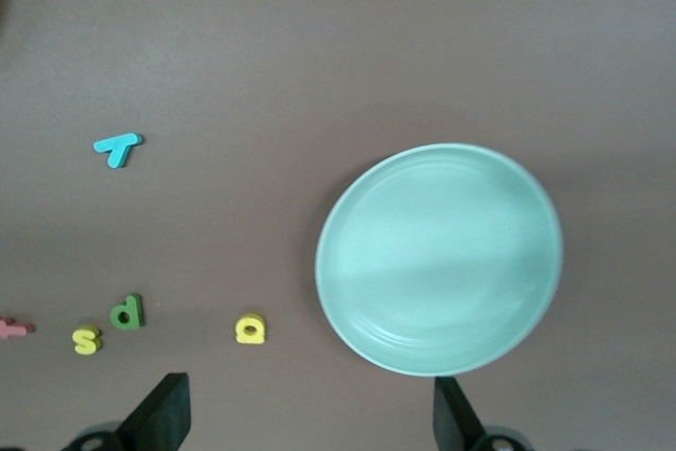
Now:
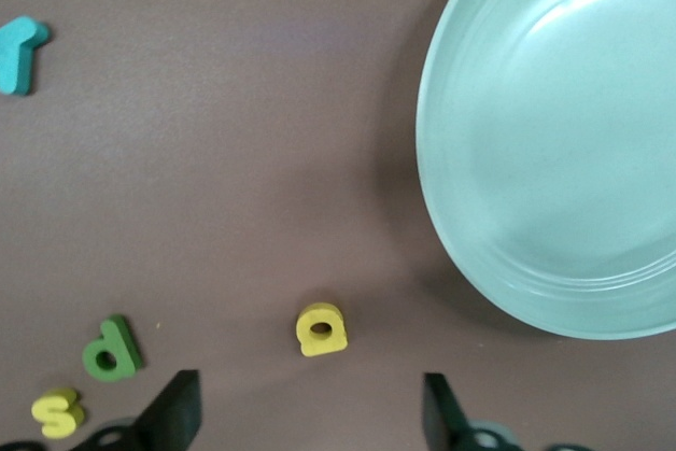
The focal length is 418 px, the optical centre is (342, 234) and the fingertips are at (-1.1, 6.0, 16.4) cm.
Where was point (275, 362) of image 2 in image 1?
[219, 341]
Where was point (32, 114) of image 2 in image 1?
[120, 177]
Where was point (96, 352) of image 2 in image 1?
[119, 311]
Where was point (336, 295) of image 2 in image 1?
[264, 312]
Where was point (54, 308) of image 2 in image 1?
[101, 281]
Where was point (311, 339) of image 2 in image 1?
[243, 333]
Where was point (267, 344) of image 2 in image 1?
[217, 330]
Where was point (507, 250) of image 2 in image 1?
[362, 310]
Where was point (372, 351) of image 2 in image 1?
[278, 348]
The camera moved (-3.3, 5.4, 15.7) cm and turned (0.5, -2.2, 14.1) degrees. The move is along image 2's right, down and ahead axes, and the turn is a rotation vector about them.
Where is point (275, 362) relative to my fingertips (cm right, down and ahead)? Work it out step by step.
In image 1: (219, 341)
Lens distortion: small
Corrected for the turn = (219, 341) rotated by (-0.5, 2.2, -14.1) degrees = (266, 368)
Parallax in x = 266 - 275 = -9 px, too small to triangulate
Depth: about 22.1 cm
Right of the camera = (x - centre x) * depth / focal length = (275 - 342) * 22.1 / 418 = -3.5 cm
Down from the camera = (y - centre y) * depth / focal length = (362 - 234) * 22.1 / 418 = 6.8 cm
Offset = (right, down, depth) - fingertips = (-3.5, 6.8, 22.1) - (-1.1, 6.0, 16.4) = (-2.4, 0.8, 5.7) cm
If I closed now, would that point be between the fingertips? no
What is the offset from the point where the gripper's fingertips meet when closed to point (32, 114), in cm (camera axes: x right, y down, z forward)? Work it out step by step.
In image 1: (120, 177)
Lens distortion: small
Corrected for the turn = (120, 177) rotated by (-0.5, 2.2, -14.1) degrees = (134, 234)
Parallax in y = 234 - 114 = 120 px
Pixels from centre = 234 - 234 = 0 px
Depth = (focal length * move down - pixels from centre * move ahead) / parallax = (418 * 5.4 - 0 * 15.7) / 120 = (2257.2 - 0) / 120 = 2257.2 / 120 = 18.8 cm
Right of the camera: about -14.1 cm
Down from the camera: about -5.5 cm
Offset = (right, down, depth) - fingertips = (-14.1, -5.5, 18.8) - (-1.1, 6.0, 16.4) = (-13.0, -11.5, 2.4) cm
If I closed now, would that point be between the fingertips? no
